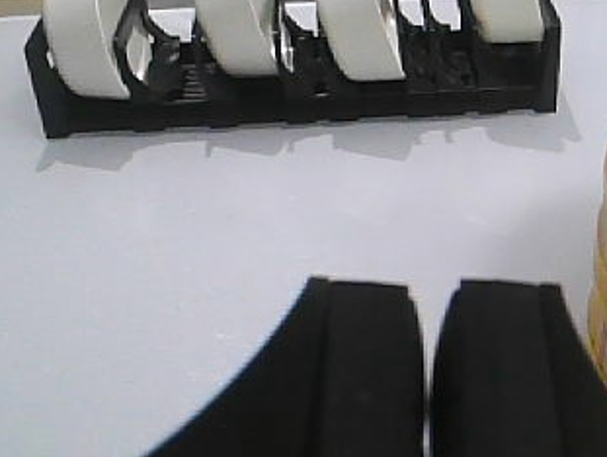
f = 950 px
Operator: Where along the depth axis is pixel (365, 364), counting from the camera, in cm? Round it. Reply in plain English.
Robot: Measured from the camera, pixel (365, 364) is 10 centimetres away.
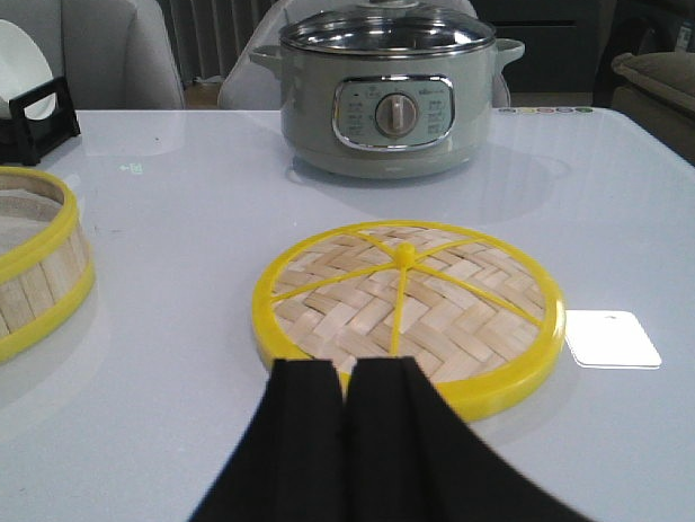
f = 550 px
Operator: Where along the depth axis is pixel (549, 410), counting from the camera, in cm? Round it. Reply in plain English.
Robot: Measured from the camera, pixel (549, 410) is 33 centimetres away.
